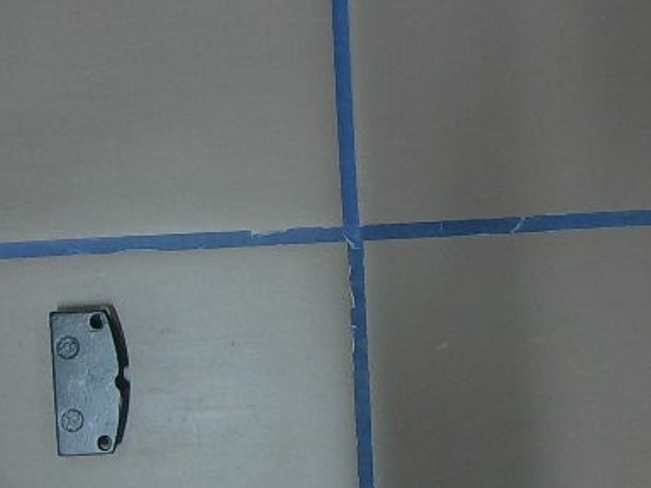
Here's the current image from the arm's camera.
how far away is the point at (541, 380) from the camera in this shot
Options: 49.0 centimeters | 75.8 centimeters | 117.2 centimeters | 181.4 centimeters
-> 49.0 centimeters
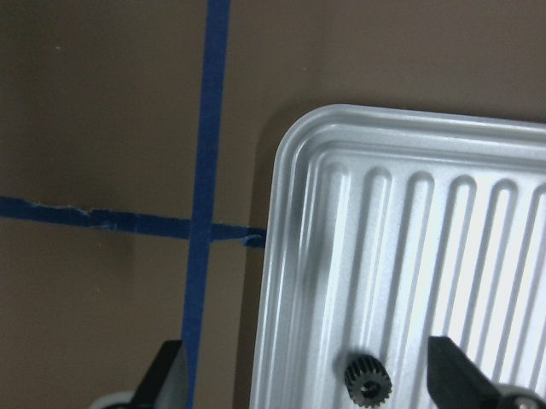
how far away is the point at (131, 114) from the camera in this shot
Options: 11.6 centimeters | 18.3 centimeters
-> 18.3 centimeters
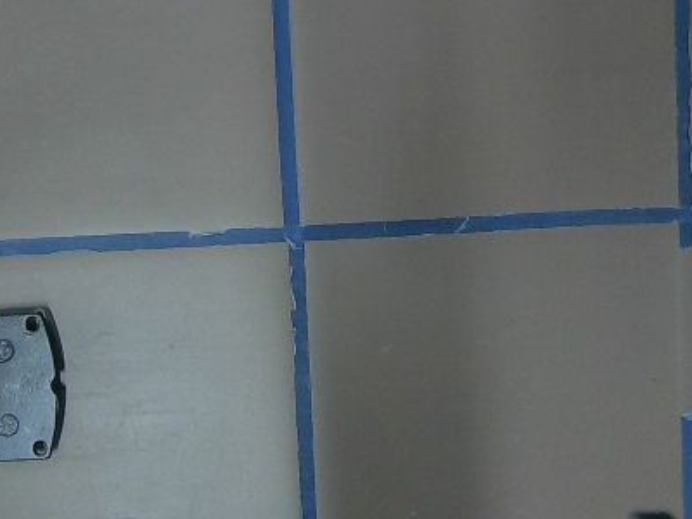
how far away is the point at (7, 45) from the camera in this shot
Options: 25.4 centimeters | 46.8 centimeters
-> 46.8 centimeters
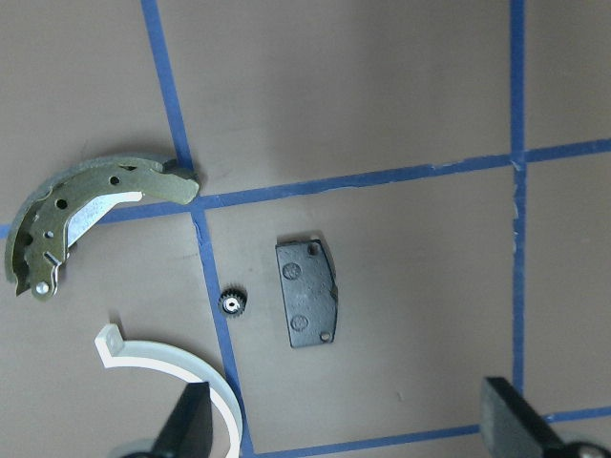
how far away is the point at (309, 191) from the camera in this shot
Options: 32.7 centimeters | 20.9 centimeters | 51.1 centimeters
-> 32.7 centimeters
